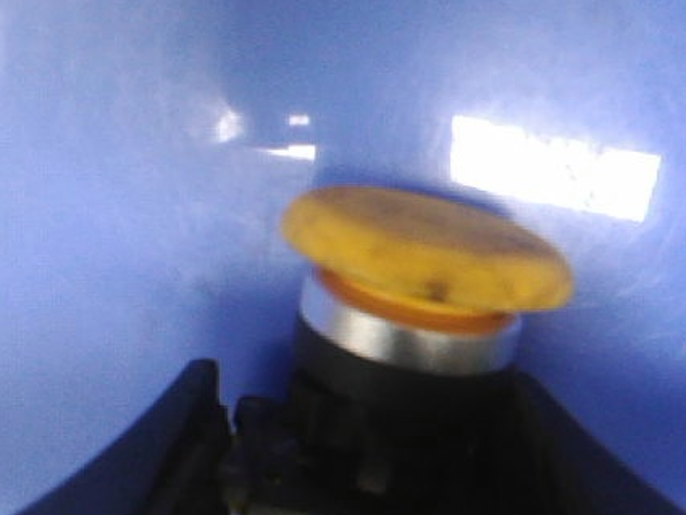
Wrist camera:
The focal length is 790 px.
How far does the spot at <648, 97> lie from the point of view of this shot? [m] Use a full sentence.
The estimated depth of the spot at <648, 97> from the camera is 0.128 m.

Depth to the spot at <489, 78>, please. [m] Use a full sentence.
From where the picture was taken, the spot at <489, 78> is about 0.128 m away.

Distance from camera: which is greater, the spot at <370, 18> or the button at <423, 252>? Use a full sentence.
Comparing the spot at <370, 18> with the button at <423, 252>, the object at greater depth is the spot at <370, 18>.

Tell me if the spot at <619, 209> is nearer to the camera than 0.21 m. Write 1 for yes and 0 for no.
1

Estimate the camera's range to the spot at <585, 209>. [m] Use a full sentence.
The range from the camera to the spot at <585, 209> is 0.131 m.

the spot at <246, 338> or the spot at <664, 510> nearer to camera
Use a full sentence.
Measured from the camera, the closer of the spot at <246, 338> and the spot at <664, 510> is the spot at <664, 510>.

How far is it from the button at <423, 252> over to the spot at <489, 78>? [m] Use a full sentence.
The vector from the button at <423, 252> to the spot at <489, 78> has a length of 0.040 m.

